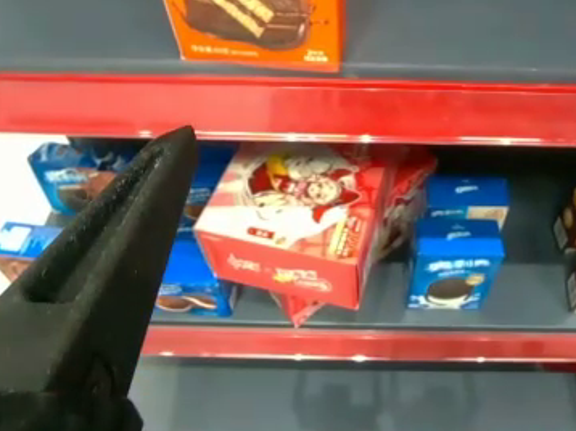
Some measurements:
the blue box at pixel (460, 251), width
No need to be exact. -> About 10 cm across.
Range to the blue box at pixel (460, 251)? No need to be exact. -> That's 58 cm.
